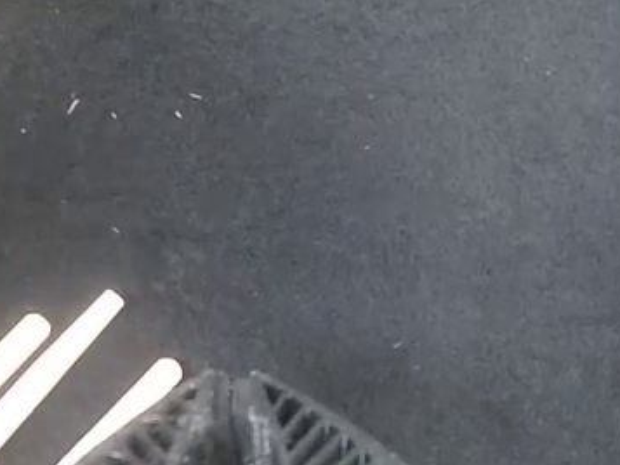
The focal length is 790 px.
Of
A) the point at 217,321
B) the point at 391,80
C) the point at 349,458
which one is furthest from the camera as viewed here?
the point at 391,80

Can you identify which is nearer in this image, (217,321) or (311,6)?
(217,321)

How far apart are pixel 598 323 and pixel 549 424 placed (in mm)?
26

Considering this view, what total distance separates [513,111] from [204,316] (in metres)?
0.087

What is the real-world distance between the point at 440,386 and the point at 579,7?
103mm

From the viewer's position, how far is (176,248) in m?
0.162

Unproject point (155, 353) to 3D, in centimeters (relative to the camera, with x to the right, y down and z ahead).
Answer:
(-3.1, 2.4, 15.4)

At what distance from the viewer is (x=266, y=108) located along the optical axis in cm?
17.6

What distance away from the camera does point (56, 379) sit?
0.149 metres

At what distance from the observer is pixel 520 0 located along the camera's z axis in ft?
0.649

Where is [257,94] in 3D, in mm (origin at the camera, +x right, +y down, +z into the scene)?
(-12, -30, 177)

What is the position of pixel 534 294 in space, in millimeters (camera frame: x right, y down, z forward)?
(49, 14, 174)

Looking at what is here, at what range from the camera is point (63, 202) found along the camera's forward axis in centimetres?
16.1

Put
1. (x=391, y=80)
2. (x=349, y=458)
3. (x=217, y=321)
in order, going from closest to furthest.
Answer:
(x=349, y=458) < (x=217, y=321) < (x=391, y=80)

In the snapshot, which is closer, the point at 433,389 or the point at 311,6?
the point at 433,389

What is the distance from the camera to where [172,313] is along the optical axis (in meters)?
0.157

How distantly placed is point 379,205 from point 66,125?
6.8cm

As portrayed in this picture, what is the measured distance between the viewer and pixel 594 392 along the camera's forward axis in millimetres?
169

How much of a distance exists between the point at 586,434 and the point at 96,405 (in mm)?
101

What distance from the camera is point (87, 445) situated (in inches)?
5.74

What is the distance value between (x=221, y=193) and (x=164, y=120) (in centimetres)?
2.0

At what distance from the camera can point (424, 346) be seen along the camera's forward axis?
0.542ft

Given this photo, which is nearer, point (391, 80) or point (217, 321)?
point (217, 321)
